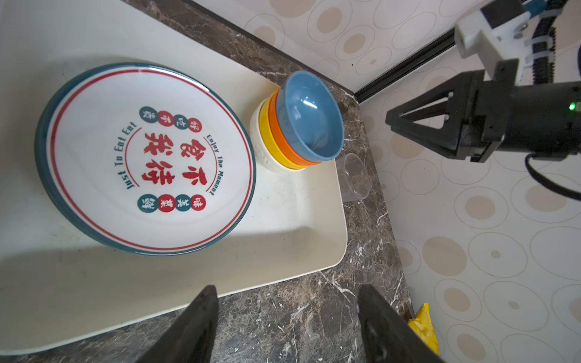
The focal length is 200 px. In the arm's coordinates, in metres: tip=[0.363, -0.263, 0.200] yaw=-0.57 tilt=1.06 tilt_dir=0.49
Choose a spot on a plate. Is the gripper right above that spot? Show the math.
Plate: pixel (147, 157)
Where the gripper would land: (176, 286)
Offset right in the image: about -0.055 m
Offset up in the image: about 0.119 m
Image right, in the arm's axes = (cos(yaw), sin(yaw)) = (cos(-0.57), sin(-0.57)) = (0.842, -0.540)
Image up, in the arm's axes = (-sin(yaw), cos(yaw)) = (0.540, 0.842)
Move = offset right * image right + offset up * image up = -0.055 * (0.842, -0.540) + 0.119 * (0.540, 0.842) = (0.018, 0.130) m
Target = tip + move = (0.363, -0.263) + (0.018, 0.130) = (0.381, -0.133) m
Length of the move = sqrt(0.018^2 + 0.130^2) = 0.131 m
Lined up (within 0.02 m)? 0.131 >= 0.02, so no
